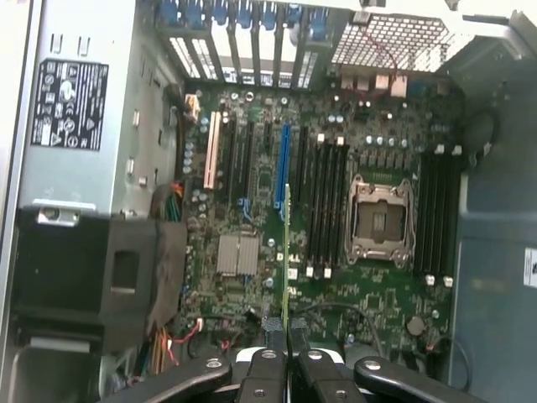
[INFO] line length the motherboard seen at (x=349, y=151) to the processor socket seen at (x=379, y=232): 10 cm
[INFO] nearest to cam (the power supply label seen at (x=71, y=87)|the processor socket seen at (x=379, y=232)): the power supply label
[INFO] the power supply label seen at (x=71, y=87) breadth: 5 cm
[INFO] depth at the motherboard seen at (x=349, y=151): 38 cm
